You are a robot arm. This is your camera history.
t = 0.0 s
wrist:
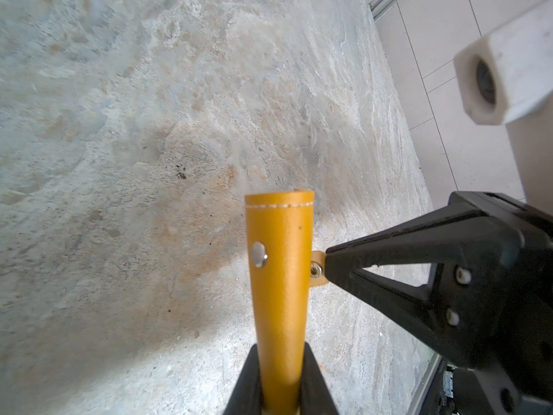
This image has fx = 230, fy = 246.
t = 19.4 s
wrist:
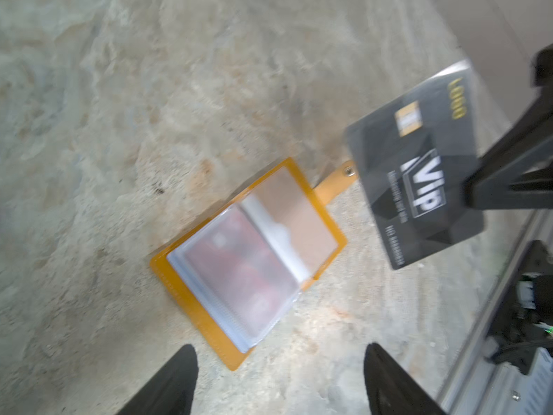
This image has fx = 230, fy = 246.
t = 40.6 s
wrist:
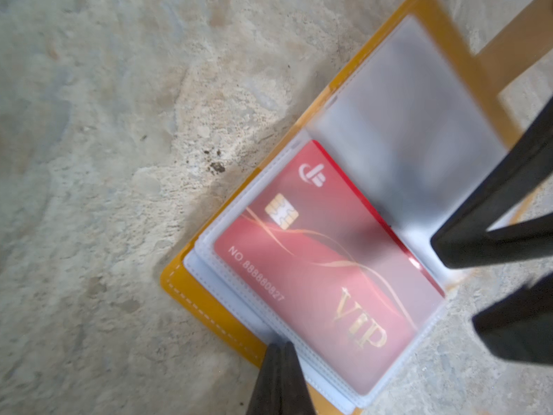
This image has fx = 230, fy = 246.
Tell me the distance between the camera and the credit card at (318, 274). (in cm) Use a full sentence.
In camera coordinates, the credit card at (318, 274) has a depth of 8.9 cm.
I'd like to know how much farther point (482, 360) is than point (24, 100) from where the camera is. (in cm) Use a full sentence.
Along the optical axis, point (482, 360) is offset behind point (24, 100) by 4.1 cm.
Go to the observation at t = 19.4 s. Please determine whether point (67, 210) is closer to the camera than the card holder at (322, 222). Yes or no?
Yes
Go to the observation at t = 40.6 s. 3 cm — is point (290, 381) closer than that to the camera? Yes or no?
No
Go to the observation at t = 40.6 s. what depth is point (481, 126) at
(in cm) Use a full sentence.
The camera is separated from point (481, 126) by 12.6 cm.
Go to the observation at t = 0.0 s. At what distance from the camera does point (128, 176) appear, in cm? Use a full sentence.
The camera sees point (128, 176) at a depth of 15.9 cm.
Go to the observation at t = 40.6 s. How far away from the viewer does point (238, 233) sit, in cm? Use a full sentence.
In camera coordinates, point (238, 233) has a depth of 8.5 cm.
